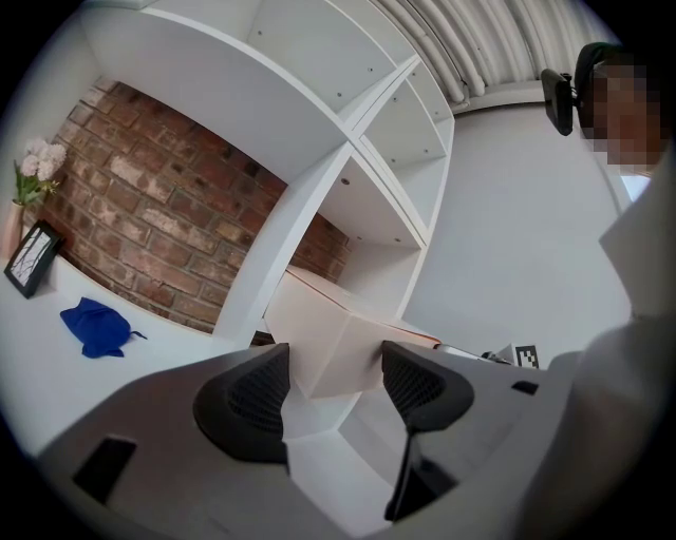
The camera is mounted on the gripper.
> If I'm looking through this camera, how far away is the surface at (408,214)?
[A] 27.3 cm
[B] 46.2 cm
A
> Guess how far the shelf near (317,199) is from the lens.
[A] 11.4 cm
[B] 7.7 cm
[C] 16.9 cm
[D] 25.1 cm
C
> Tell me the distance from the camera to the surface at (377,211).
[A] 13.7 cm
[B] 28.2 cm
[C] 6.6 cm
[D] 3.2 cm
B
